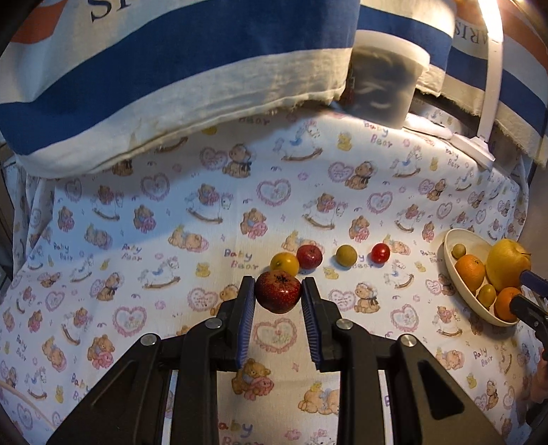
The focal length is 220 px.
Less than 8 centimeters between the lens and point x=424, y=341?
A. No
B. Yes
A
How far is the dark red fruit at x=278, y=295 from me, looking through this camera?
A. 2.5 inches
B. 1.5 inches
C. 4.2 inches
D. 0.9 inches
C
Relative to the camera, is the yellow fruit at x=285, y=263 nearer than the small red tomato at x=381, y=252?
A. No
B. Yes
B
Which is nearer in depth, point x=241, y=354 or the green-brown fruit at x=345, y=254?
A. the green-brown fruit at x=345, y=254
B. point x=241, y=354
B
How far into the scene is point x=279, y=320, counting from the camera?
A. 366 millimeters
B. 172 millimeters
B
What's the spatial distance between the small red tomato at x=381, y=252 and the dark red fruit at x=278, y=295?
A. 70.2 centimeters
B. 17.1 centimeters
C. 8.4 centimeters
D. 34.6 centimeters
B
